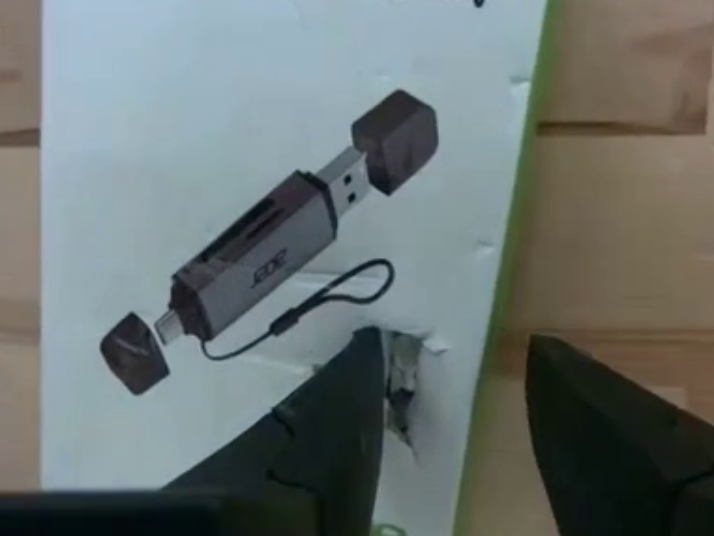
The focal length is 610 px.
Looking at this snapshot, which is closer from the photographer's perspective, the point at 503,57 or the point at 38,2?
the point at 503,57

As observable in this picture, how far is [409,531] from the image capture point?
110 mm

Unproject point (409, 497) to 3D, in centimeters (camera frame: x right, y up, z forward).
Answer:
(1.0, -4.1, 10.8)

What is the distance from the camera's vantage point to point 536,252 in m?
0.107

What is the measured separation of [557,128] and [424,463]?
6.2 centimetres

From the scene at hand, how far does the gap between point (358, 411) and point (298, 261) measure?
33 mm

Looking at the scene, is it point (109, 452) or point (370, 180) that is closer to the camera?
point (370, 180)

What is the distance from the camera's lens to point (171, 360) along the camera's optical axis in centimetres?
11.3

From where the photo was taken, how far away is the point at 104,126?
106 mm

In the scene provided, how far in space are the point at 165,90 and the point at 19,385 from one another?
3.32 inches

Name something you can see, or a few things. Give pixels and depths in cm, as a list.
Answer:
- flat white packet [244, 173]: 10.1 cm

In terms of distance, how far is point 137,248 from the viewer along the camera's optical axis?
10.9 cm

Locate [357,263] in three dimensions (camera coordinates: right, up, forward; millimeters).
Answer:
(0, 1, 100)

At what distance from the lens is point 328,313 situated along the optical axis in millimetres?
103

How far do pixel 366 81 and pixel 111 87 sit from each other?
43 mm

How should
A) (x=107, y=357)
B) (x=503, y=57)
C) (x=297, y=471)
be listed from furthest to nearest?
(x=107, y=357), (x=503, y=57), (x=297, y=471)

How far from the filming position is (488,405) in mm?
115

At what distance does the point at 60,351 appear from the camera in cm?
11.9
